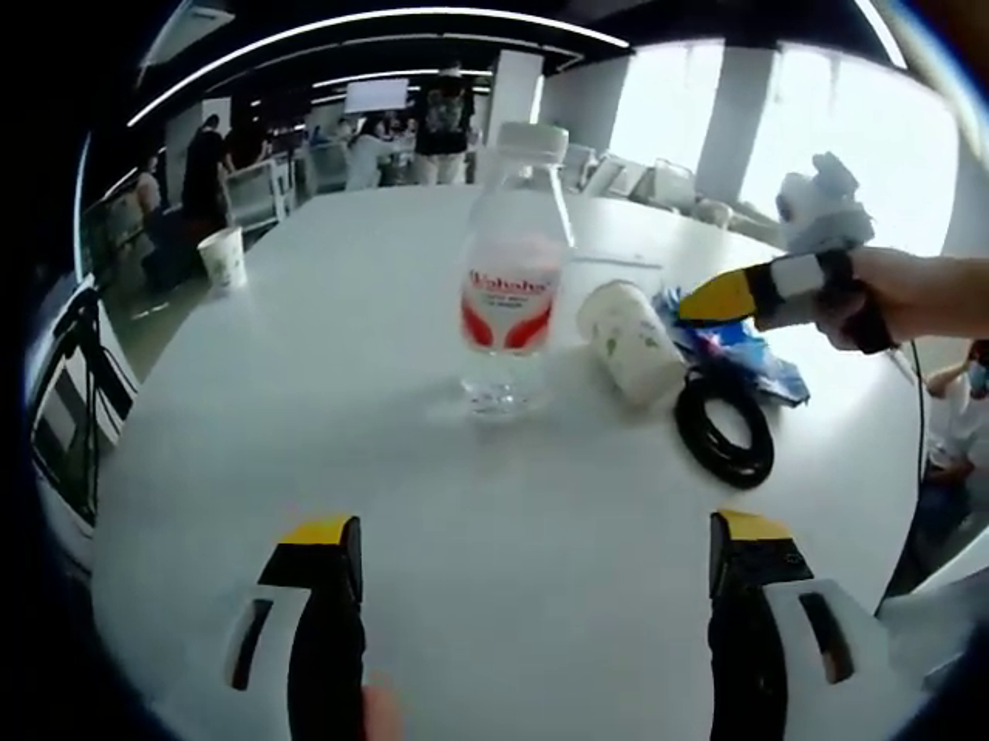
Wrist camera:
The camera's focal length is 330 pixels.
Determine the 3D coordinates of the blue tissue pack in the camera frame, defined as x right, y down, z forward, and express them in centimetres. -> [19.6, -3.2, 26.5]
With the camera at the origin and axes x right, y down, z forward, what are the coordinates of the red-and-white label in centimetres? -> [-0.9, -3.6, 15.3]
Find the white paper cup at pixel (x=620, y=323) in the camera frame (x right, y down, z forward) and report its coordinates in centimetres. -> [7.0, -4.2, 23.2]
